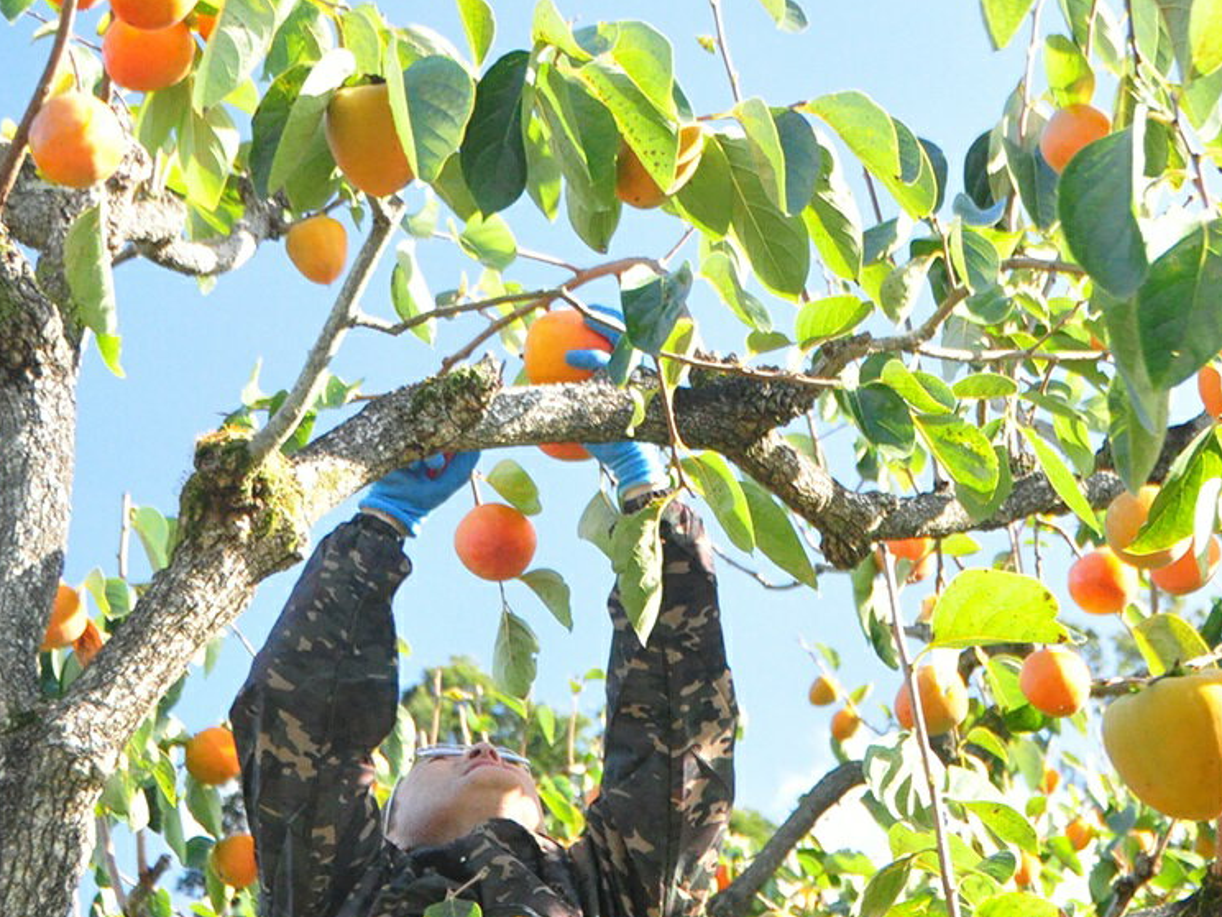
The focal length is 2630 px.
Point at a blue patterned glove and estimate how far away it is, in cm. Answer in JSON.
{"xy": [618, 454], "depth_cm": 292.6}
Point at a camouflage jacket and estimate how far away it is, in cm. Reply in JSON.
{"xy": [495, 863], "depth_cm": 253.5}
